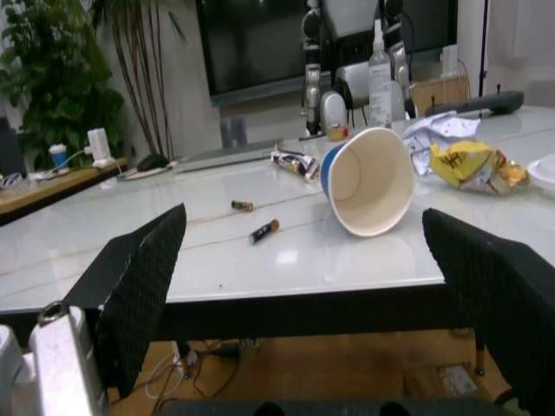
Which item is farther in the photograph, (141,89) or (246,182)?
(141,89)

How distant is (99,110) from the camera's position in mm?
2537

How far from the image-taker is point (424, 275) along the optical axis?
23.1 cm

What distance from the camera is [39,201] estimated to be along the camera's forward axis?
3.934 feet

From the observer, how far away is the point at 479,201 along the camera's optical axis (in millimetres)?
323

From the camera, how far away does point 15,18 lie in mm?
2277

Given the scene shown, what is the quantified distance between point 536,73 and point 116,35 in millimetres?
2832

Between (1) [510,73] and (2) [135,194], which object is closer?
(2) [135,194]

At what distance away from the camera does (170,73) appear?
8.698 ft

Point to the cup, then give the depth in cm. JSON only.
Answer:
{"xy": [368, 181], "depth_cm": 30.3}

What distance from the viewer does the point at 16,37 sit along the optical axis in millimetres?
2291

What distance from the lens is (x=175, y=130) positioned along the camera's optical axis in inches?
109.26

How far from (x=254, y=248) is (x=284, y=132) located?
90.73 inches

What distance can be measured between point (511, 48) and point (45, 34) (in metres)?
3.381

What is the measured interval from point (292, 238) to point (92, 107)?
9.191 ft

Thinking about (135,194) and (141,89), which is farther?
(141,89)

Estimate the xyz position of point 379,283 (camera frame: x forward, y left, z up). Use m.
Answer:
(0.235, -0.086, -0.048)

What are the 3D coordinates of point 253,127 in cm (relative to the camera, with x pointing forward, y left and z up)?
(262.6, 21.1, 56.4)
